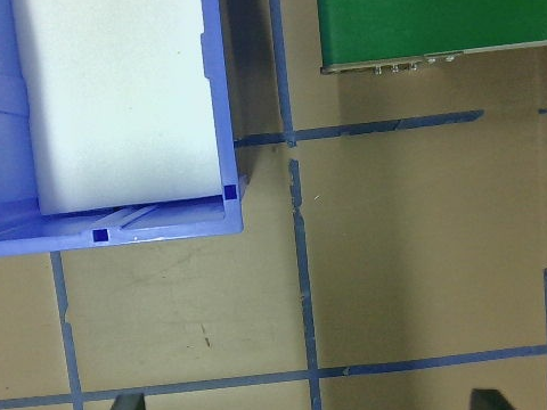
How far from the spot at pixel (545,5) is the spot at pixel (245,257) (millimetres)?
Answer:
334 mm
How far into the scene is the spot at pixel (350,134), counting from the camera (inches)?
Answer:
19.8 in
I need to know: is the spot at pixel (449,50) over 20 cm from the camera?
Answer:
Yes
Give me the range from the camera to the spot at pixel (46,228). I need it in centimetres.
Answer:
42.1 cm
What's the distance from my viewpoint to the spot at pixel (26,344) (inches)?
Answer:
20.7 in
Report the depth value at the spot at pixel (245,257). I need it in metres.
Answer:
0.517 m
